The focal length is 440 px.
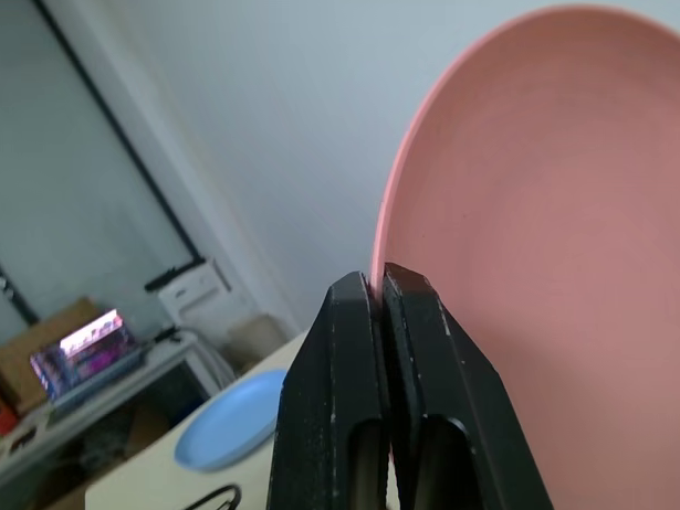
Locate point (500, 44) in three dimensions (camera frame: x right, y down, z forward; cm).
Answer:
(4.2, -5.6, 11.5)

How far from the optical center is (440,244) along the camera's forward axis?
0.120 m

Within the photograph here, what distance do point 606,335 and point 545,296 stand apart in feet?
0.077

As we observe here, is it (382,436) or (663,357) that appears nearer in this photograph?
(382,436)

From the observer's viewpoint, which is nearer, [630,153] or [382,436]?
[382,436]

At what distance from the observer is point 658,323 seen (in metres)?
0.137

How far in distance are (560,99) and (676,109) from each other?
0.049m

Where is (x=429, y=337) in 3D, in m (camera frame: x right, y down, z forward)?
(0.014, 0.013, 0.070)

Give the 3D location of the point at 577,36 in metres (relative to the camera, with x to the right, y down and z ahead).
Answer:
(0.072, -0.066, 0.132)

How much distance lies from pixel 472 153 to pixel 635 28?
2.75 inches

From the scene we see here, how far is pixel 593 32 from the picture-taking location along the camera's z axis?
133mm

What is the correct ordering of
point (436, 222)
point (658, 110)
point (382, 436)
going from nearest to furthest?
point (382, 436), point (436, 222), point (658, 110)

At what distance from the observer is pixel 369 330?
0.071 meters

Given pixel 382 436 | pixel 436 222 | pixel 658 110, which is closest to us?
pixel 382 436

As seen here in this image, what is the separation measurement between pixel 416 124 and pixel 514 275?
5.8cm

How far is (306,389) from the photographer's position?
64 millimetres

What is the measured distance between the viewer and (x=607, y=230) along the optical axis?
142mm

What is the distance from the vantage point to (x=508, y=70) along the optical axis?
125mm

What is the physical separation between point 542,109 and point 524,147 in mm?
14

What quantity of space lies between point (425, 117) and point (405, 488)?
0.249 feet

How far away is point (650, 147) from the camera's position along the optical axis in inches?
6.04

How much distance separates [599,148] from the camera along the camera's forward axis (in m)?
0.148
